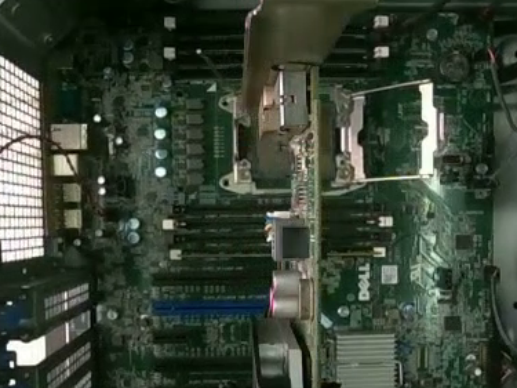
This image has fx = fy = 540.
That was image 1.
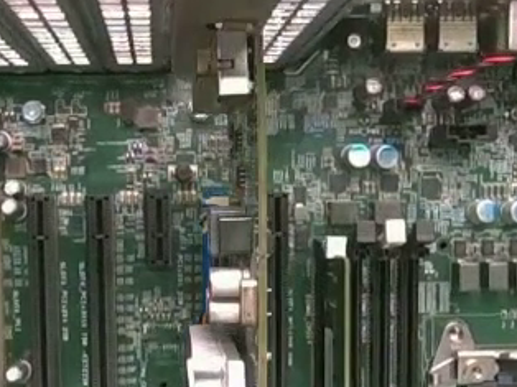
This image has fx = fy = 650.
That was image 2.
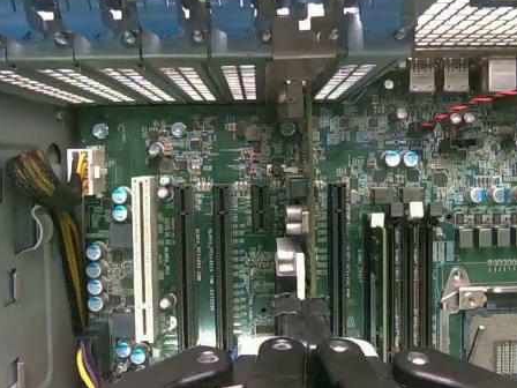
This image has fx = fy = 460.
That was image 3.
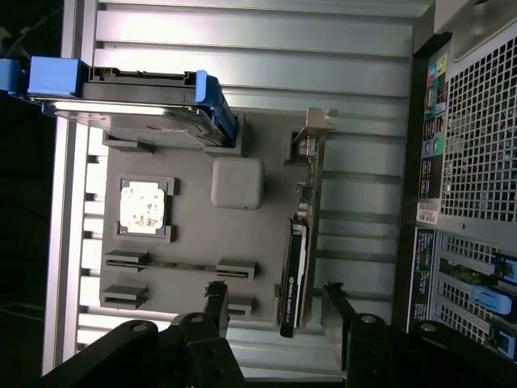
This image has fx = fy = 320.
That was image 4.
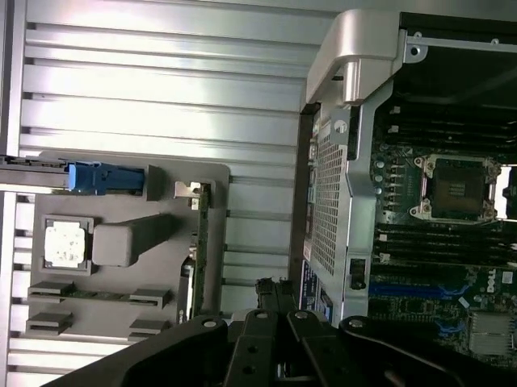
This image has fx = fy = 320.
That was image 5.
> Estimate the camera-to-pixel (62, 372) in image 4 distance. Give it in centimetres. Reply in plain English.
The camera is 7.6 cm from pixel (62, 372) in image 4.
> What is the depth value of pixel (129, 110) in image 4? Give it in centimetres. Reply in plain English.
Roughly 17.5 cm from the viewpoint.
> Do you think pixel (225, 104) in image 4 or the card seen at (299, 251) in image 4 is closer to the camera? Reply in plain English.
Looks like pixel (225, 104) in image 4.
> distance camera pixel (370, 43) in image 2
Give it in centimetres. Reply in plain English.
Maybe 23.5 cm.
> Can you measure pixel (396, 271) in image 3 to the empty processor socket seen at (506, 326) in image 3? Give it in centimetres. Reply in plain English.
About 6.9 cm apart.
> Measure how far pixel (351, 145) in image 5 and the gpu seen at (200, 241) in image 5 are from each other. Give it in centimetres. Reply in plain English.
Looks like 15.7 cm.
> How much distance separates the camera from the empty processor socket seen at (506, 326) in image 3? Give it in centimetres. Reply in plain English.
24.8 cm, roughly.
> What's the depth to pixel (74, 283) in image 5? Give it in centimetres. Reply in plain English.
Looks like 35.9 cm.
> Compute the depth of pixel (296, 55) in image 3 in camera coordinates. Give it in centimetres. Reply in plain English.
Estimated at 13.6 cm.
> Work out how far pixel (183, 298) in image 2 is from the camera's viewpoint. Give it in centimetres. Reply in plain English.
22.9 cm, roughly.
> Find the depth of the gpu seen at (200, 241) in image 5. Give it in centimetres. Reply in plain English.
Close to 29.1 cm.
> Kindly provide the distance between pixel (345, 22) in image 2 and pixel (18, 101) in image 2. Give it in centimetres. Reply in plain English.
Roughly 11.6 cm in a straight line.
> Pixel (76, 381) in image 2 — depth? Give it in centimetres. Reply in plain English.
About 22.2 cm.
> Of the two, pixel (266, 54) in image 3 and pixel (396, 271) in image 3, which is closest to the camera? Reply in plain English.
That would be pixel (266, 54) in image 3.
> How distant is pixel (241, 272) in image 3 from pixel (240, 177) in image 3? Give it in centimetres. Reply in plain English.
Roughly 5.2 cm.
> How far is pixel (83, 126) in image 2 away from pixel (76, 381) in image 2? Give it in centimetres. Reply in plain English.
About 9.1 cm.
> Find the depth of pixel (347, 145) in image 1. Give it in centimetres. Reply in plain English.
About 38.0 cm.
